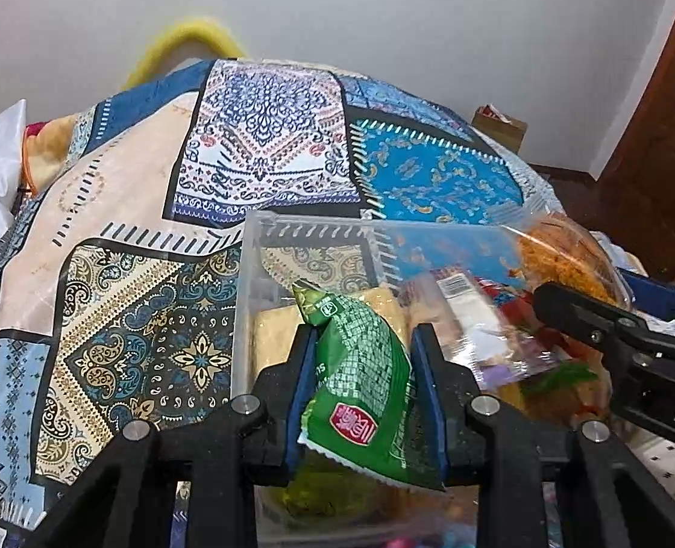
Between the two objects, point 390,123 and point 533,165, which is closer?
point 390,123

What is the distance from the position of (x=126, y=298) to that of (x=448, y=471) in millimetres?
246

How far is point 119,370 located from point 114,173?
0.620ft

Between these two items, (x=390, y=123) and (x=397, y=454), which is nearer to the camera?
(x=397, y=454)

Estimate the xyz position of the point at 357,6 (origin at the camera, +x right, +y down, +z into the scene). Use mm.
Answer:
(49, -857, 967)

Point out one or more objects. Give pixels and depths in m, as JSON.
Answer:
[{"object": "white wall", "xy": [427, 2], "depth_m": 0.981}, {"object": "patchwork quilt", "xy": [259, 165], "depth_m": 0.330}]

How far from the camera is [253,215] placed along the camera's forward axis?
19.1 centimetres

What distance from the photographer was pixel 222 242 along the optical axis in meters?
0.277

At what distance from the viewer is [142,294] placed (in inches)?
9.62

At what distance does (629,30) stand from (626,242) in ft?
3.813

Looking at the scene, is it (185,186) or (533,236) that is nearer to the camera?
(533,236)

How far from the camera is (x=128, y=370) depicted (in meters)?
0.209

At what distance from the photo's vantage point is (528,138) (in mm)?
1531

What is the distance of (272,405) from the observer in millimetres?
85

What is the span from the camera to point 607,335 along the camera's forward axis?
10.3cm

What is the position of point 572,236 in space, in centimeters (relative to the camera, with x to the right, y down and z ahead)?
(10.6, -1.5, 14.3)

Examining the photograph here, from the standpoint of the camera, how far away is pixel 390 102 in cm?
44.4
